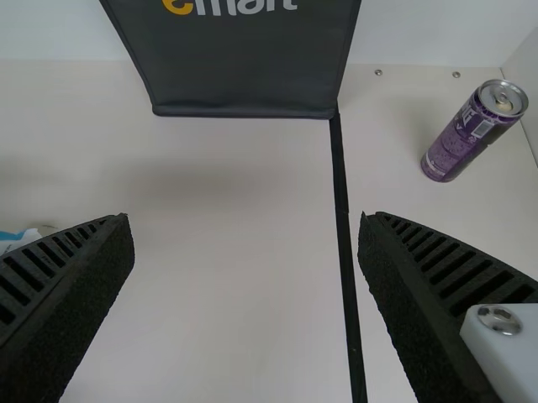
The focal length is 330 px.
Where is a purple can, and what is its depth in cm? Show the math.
Position in the image: (472, 131)
Endpoints: (425, 176), (516, 85)
Size in the image = √((516 - 425)² + (176 - 85)²) = 129 px
Actual size ≈ 15.9 cm
Distance from the camera = focal length × actual size / size in the image = 330 × 15.9 / 129 = 40.7 cm
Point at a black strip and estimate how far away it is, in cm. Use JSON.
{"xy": [342, 218], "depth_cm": 46.7}
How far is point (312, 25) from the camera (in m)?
0.399
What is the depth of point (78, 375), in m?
0.379
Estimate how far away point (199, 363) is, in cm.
38.6
